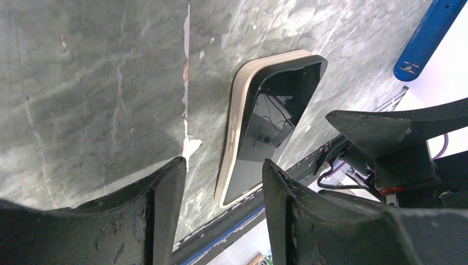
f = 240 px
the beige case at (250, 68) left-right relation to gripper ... Right.
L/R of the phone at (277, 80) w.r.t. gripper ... Right.
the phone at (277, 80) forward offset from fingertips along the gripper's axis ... 37 millimeters.
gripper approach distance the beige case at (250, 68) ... 37 millimeters.
